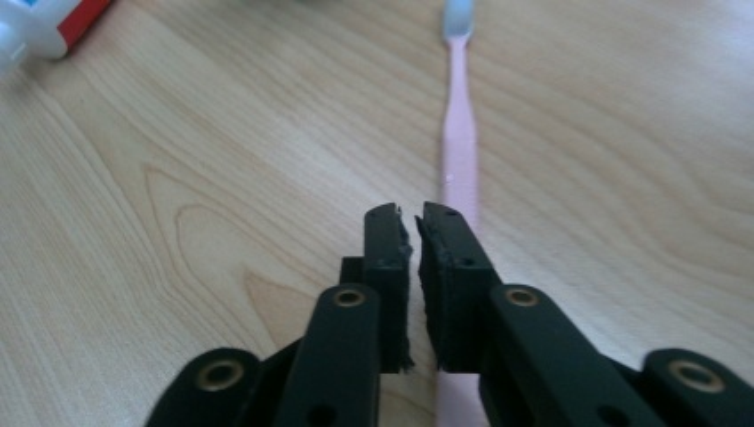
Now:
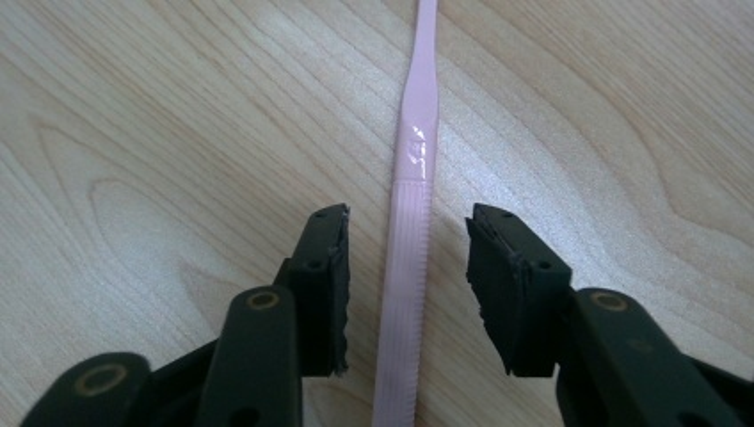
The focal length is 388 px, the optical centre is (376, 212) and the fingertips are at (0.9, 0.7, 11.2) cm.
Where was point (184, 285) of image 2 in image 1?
[246, 292]
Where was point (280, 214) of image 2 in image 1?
[338, 225]
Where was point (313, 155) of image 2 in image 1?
[369, 177]
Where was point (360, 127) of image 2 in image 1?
[408, 154]
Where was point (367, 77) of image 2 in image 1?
[412, 119]
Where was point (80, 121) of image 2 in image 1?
[180, 165]
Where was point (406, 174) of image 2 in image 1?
[452, 185]
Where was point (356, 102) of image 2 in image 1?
[404, 137]
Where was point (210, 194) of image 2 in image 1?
[279, 213]
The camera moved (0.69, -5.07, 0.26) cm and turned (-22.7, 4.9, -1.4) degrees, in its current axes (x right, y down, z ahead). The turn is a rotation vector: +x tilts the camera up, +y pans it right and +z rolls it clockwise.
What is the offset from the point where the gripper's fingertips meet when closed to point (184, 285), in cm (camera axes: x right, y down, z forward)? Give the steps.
Match in image 1: (246, 292)
Lens distortion: small
Without the rotation = (246, 292) rotated by (22.7, -4.9, 1.4) degrees = (208, 132)
Disparity in y = 132 − 285 = -153 px
Pixels from centre = 132 − 212 = -80 px
Depth = (focal length × move down − pixels from centre × move ahead) ÷ disparity = (388 × (-5.07) − (-80) × 0.26) ÷ (-153) = (-1967.16 − (-20.8)) ÷ (-153) = -1946.36 ÷ (-153) = 12.7 cm
Right of the camera = (x − centre x) × depth ÷ focal length = (184 − 376) × 12.7 ÷ 388 = -6.3 cm
Down from the camera = (y − centre y) × depth ÷ focal length = (285 − 212) × 12.7 ÷ 388 = 2.4 cm
From the fingertips = (right, down, depth) − fingertips = (-6.3, 2.4, 12.7) − (0.9, 0.7, 11.2) = (-7.2, 1.7, 1.5) cm
Would the fingertips close on that exact spot? no
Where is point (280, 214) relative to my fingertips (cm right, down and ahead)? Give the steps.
Match in image 1: (338, 225)
Lens distortion: small
Without the rotation = (338, 225) rotated by (22.7, -4.9, 1.4) degrees = (301, 62)
Disparity in y = 62 − 214 = -152 px
Pixels from centre = 62 − 212 = -150 px
Depth = (focal length × move down − pixels from centre × move ahead) ÷ disparity = (388 × (-5.07) − (-150) × 0.26) ÷ (-152) = (-1967.16 − (-39)) ÷ (-152) = -1928.16 ÷ (-152) = 12.7 cm
Right of the camera = (x − centre x) × depth ÷ focal length = (280 − 376) × 12.7 ÷ 388 = -3.1 cm
Down from the camera = (y − centre y) × depth ÷ focal length = (214 − 212) × 12.7 ÷ 388 = 0.1 cm
From the fingertips = (right, down, depth) − fingertips = (-3.1, 0.1, 12.7) − (0.9, 0.7, 11.2) = (-4.0, -0.6, 1.5) cm
Would the fingertips close on that exact spot? no
